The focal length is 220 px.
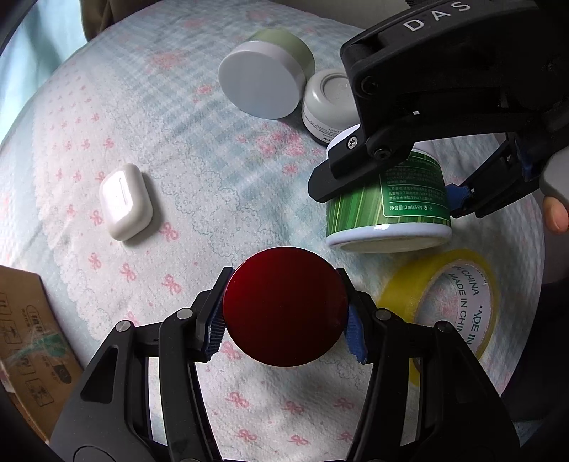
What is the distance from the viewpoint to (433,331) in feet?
0.204

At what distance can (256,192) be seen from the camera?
0.144m

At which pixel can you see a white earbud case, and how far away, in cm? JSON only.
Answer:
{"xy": [126, 200], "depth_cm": 12.4}

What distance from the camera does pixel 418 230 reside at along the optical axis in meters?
0.073

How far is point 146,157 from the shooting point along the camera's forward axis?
0.145 meters

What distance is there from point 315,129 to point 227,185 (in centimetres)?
7.1

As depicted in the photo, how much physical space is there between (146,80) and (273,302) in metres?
0.252

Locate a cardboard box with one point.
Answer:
(25, 338)

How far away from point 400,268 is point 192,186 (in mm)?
153

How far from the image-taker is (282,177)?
5.82 inches

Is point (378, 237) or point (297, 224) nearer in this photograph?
point (378, 237)

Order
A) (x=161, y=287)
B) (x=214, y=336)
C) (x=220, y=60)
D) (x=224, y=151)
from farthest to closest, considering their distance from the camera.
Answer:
(x=220, y=60), (x=224, y=151), (x=161, y=287), (x=214, y=336)

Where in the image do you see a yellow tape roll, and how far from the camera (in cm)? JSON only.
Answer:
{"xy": [452, 302], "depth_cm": 12.3}

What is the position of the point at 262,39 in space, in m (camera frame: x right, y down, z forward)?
(-0.015, -0.122, 0.111)

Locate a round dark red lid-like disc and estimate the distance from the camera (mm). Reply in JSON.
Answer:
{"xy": [284, 306], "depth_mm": 82}

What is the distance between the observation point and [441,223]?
0.073 metres

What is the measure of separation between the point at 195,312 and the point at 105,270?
0.108m

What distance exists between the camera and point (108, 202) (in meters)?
0.119

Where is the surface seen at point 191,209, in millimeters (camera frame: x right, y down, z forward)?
(-62, -7, 137)

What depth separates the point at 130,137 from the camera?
14.8cm

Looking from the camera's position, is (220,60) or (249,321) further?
(220,60)
